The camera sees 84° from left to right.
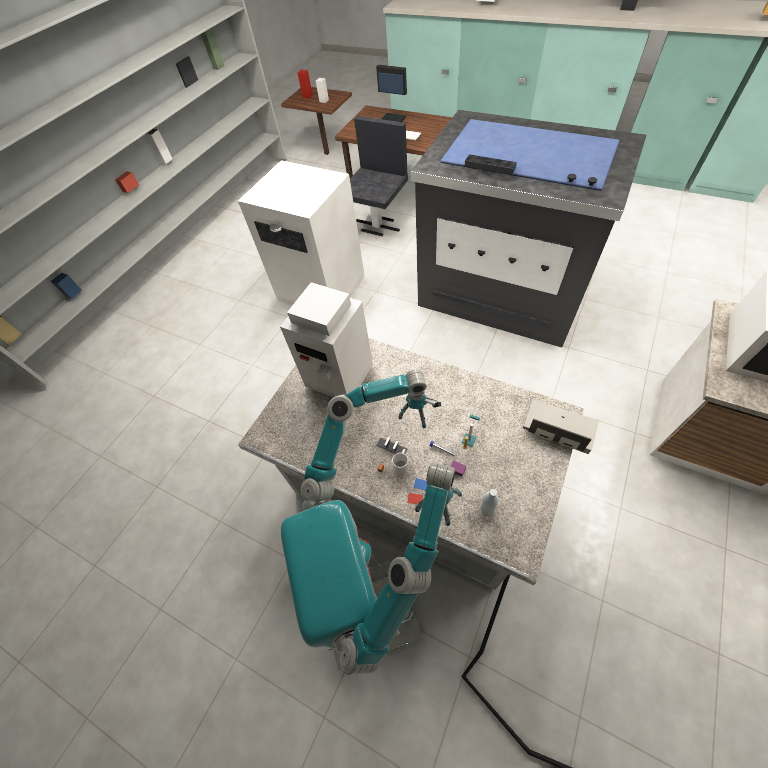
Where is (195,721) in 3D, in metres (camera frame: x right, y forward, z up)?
(-1.030, 2.329, -1.845)

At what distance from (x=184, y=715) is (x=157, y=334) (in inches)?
118.26

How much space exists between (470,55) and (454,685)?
552.4 centimetres

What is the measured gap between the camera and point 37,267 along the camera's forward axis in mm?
3492

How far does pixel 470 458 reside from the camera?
216.9 cm

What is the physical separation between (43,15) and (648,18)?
482.3 centimetres

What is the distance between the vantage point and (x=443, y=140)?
3.046 meters

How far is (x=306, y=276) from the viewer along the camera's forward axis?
3.618 metres

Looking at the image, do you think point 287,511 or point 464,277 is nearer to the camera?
point 287,511

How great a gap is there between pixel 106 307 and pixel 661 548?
16.723 feet

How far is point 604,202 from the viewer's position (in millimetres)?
2504

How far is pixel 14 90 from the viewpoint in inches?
120.92

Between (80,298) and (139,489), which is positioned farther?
(80,298)

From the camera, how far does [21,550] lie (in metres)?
2.945

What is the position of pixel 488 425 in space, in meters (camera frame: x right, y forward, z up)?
(0.555, 2.265, -0.221)

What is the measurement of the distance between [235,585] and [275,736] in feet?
2.705

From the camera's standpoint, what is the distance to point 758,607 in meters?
2.410

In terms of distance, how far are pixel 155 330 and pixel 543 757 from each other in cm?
423.4

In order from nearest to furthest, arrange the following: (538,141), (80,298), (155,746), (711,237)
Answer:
(155,746)
(538,141)
(80,298)
(711,237)

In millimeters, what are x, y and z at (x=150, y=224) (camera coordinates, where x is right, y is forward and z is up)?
(-2392, 4366, 1634)

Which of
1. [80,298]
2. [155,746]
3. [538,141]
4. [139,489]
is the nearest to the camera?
[155,746]

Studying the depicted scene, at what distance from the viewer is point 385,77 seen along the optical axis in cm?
412.5
